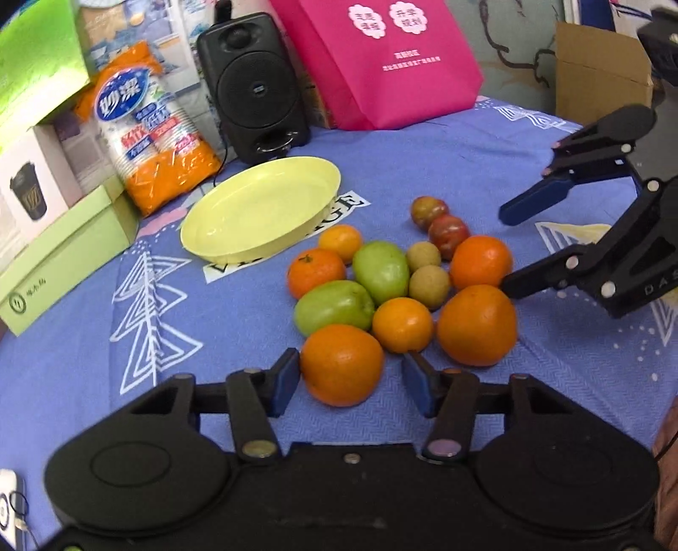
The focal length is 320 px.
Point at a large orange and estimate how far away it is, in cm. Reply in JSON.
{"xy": [342, 358], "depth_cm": 14.5}
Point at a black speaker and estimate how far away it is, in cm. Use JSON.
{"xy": [250, 77], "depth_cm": 35.9}
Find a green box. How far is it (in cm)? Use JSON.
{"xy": [100, 226], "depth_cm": 30.7}
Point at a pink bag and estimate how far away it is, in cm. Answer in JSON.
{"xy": [387, 64], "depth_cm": 39.8}
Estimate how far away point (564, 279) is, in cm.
13.3
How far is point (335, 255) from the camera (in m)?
0.22
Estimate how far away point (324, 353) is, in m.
0.15
